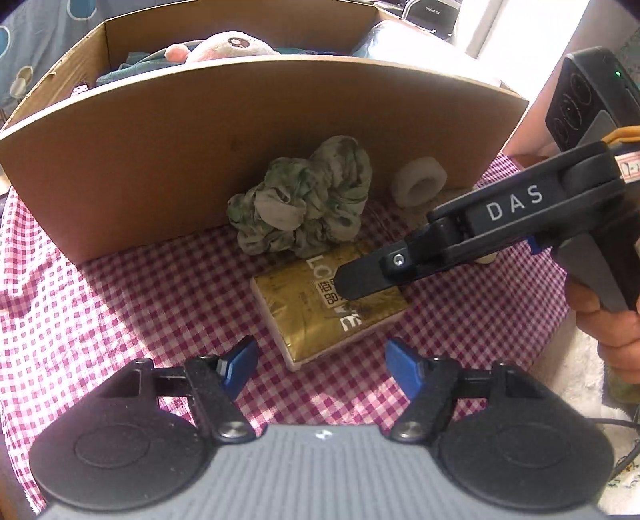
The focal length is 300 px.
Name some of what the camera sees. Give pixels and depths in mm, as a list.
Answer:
- pink-and-white plush toy (228,46): 188 mm
- red-and-white checked cloth (120,304): 158 mm

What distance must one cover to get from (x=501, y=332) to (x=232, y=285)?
7.92 inches

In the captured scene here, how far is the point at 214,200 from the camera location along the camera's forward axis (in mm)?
173

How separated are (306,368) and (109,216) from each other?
150 mm

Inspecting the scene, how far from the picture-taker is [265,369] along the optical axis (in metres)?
0.160

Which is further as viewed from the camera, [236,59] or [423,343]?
[423,343]

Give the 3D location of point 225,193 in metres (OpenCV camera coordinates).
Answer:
(-0.059, -0.048, 0.172)

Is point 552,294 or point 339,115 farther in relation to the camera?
point 552,294

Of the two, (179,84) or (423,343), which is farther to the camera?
(423,343)

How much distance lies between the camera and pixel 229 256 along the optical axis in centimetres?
19.1

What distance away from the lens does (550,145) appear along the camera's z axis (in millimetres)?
921

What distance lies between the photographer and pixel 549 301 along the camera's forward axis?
0.228 meters

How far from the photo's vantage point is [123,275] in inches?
6.60

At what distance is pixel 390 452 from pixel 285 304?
110 mm

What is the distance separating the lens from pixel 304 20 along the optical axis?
0.958 feet

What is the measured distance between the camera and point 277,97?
128mm

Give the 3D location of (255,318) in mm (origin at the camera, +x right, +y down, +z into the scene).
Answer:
(-39, 28, 174)

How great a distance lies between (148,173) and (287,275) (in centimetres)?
9.6
